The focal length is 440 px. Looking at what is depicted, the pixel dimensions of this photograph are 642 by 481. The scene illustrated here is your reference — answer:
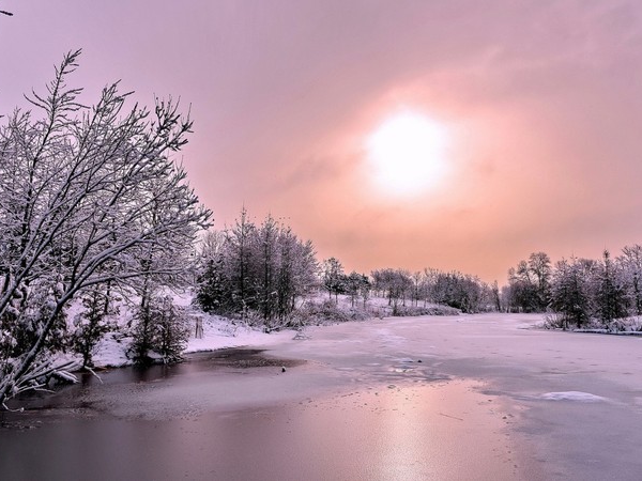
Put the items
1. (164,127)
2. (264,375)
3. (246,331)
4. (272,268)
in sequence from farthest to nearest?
(272,268)
(246,331)
(264,375)
(164,127)

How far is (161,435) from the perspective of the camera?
7.31m

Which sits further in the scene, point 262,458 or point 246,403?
point 246,403

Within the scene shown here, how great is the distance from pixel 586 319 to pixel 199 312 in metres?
31.8

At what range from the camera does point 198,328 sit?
24956 millimetres

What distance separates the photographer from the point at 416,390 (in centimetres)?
1041

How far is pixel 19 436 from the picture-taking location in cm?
753

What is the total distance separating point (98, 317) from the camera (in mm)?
15999

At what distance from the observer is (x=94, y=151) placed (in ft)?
28.6

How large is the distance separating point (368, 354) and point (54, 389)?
11.0 meters

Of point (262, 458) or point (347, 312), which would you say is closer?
point (262, 458)

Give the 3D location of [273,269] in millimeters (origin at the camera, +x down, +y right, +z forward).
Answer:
(2636, -4124, 39353)

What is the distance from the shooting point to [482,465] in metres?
5.39

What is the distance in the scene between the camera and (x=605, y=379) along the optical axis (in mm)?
11282

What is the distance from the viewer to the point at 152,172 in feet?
28.1

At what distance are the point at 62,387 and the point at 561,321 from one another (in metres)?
38.5

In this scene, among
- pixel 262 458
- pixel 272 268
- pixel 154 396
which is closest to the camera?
pixel 262 458

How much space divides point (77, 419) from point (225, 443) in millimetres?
3713

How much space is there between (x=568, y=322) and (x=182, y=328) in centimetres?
3354

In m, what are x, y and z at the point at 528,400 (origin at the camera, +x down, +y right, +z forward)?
(3.47, 4.49, 9.04)

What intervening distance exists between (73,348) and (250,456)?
38.8 feet

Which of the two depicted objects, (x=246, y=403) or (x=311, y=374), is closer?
(x=246, y=403)

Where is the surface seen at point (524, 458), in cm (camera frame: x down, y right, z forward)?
(294, 275, 563)
